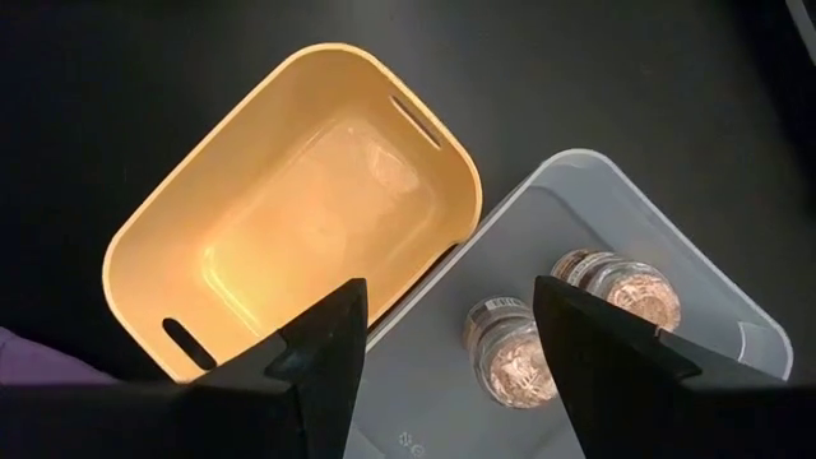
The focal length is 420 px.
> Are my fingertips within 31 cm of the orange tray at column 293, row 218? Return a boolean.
true
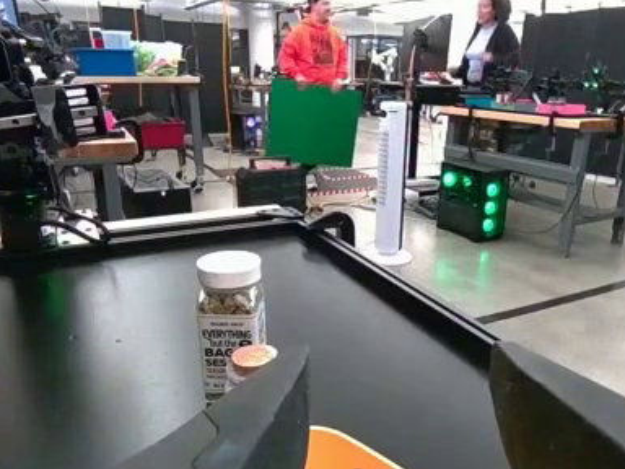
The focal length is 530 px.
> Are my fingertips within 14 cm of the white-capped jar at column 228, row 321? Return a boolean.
false
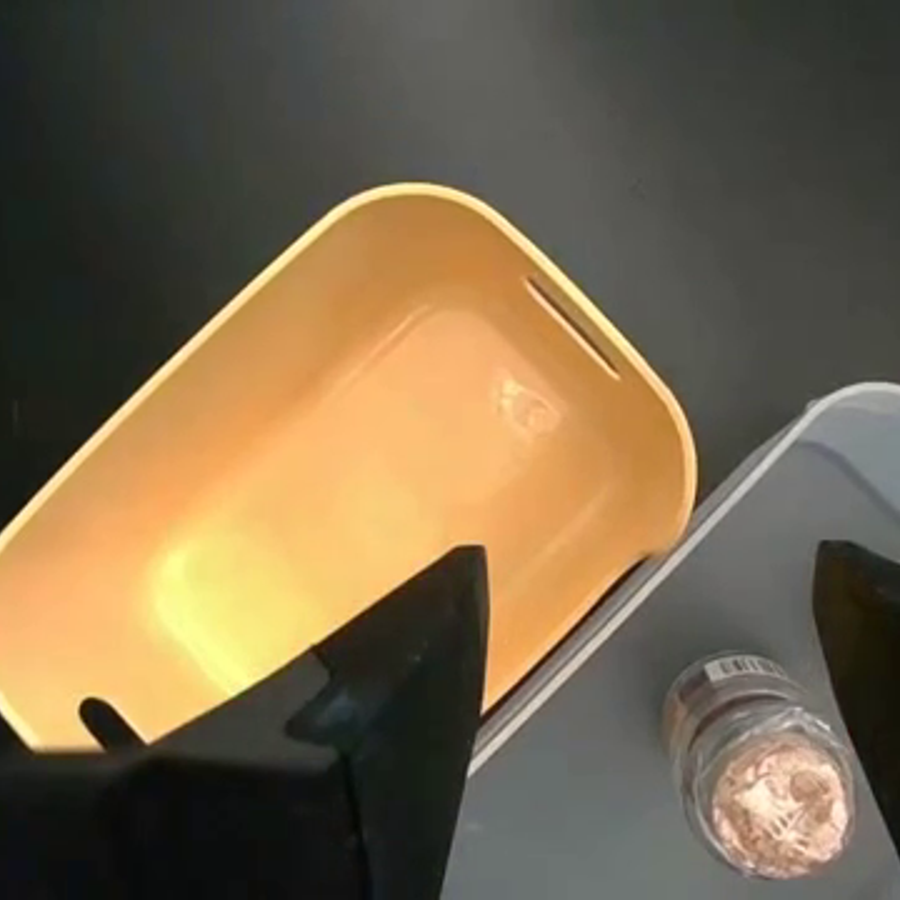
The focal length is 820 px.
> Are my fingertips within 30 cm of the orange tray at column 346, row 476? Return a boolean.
true
